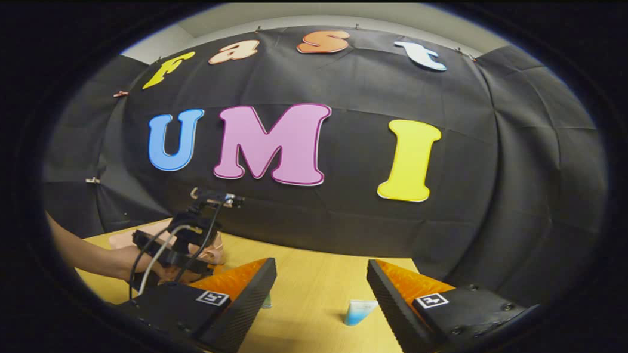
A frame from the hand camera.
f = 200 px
Looking at the tube located at column 360, row 312 and the spot at pixel column 365, row 275, what sits nearer the lens is the tube located at column 360, row 312.
Looking at the spot at pixel column 199, row 121 and the spot at pixel column 459, row 138, what sits nearer the lens is the spot at pixel column 459, row 138.
The spot at pixel column 379, row 77 lies at roughly 49.4 centimeters from the camera.
